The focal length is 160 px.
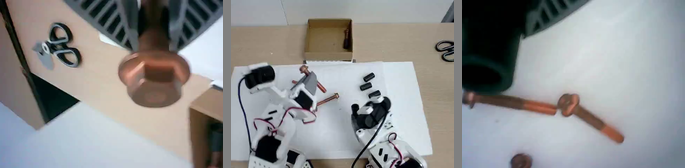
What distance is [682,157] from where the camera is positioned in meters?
0.210
